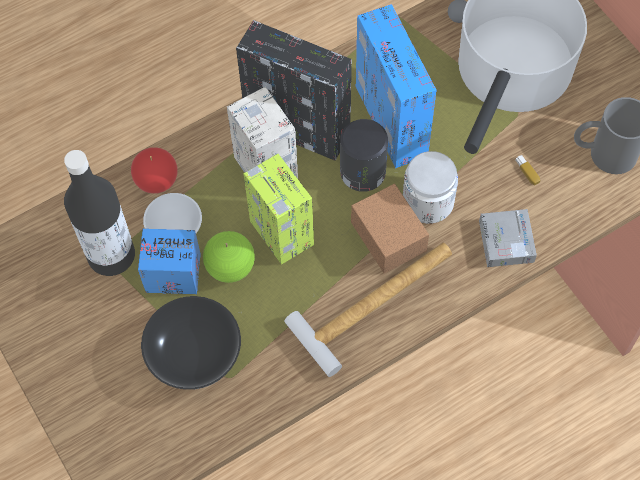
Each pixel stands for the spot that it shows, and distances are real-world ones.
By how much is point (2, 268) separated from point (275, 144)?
0.48 m

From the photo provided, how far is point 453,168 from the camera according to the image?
1.94m

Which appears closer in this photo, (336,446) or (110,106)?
(336,446)

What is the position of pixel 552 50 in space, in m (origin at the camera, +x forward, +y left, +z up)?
(2.142, -0.395, 0.322)

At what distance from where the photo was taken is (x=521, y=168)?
2.04 m

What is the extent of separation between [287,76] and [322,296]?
342mm

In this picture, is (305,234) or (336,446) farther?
(336,446)

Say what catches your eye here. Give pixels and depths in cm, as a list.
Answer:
- box [169,261]: 188.7 cm
- plug [528,170]: 203.4 cm

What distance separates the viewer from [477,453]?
2764mm

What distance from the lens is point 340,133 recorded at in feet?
6.60

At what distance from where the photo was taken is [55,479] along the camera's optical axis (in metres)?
2.75

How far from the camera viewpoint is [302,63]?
1881 mm

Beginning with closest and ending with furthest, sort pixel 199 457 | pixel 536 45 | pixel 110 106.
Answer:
pixel 199 457, pixel 536 45, pixel 110 106

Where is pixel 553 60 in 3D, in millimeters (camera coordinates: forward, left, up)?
(2133, -395, 303)

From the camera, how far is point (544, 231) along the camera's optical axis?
78.66 inches

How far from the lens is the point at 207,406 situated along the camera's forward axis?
6.162 feet

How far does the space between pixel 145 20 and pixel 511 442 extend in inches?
56.45

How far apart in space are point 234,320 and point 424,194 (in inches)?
13.62
